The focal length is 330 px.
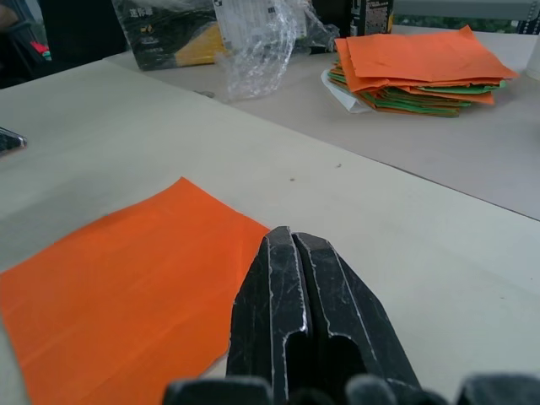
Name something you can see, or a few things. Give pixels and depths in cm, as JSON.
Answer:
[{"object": "sheet", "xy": [118, 279], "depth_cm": 20.1}]

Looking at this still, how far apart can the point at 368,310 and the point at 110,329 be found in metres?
0.161

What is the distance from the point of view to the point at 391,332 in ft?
0.198

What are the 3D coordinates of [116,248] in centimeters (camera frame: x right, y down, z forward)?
(-10.5, 3.1, 22.2)

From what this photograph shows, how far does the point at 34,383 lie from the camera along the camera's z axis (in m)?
0.157

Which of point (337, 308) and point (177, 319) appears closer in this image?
point (337, 308)

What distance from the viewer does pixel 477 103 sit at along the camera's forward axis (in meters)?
0.339

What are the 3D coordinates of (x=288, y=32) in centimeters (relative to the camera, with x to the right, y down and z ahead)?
(2.4, -22.4, 43.2)

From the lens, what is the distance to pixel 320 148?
29.9 cm

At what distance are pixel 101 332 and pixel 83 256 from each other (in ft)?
0.217

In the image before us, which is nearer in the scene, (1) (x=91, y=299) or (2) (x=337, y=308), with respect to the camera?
(2) (x=337, y=308)

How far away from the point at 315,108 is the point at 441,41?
0.176 m

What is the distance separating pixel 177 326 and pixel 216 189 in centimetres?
12.0

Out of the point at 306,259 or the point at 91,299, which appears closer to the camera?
the point at 306,259

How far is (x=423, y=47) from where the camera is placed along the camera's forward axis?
375 mm

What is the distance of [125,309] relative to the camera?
0.185m

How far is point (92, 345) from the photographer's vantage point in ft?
0.556

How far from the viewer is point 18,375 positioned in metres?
0.162
